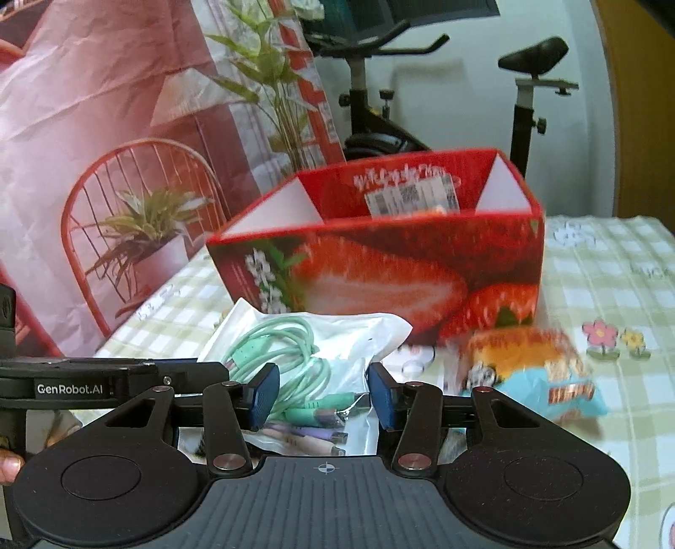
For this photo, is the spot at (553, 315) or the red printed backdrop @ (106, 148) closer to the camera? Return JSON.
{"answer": "spot at (553, 315)"}
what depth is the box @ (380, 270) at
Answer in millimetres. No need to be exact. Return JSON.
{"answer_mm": 247}
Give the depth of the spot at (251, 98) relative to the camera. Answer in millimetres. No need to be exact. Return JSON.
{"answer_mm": 730}
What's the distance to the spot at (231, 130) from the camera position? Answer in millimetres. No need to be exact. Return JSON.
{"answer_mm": 715}
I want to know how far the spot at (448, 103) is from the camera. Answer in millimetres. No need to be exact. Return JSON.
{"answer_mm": 1021}
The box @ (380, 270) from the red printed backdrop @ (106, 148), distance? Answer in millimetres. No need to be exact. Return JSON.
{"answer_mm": 622}
